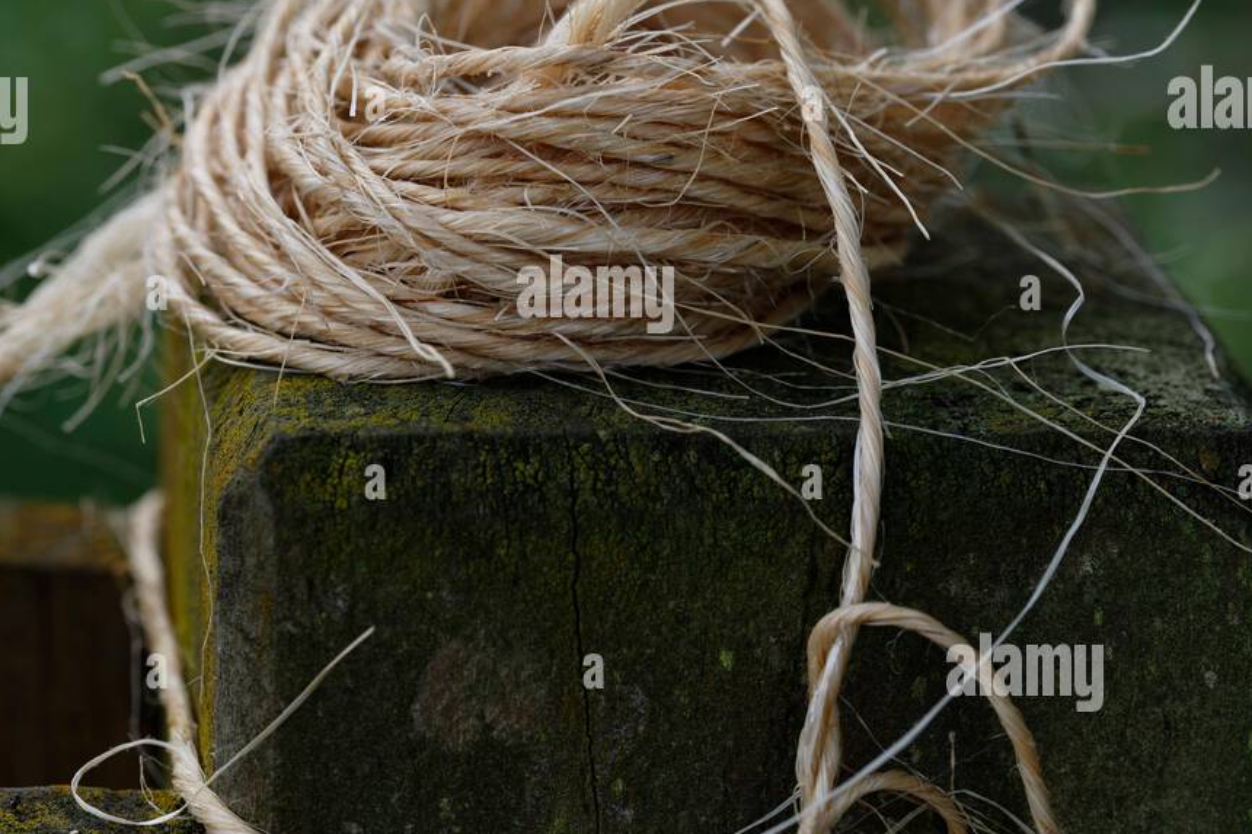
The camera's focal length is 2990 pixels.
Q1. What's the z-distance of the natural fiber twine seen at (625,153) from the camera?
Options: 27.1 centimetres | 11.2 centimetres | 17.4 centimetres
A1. 27.1 centimetres

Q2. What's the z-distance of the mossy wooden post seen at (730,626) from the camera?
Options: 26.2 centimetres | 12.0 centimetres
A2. 26.2 centimetres

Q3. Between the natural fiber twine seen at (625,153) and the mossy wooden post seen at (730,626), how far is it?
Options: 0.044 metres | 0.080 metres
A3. 0.044 metres

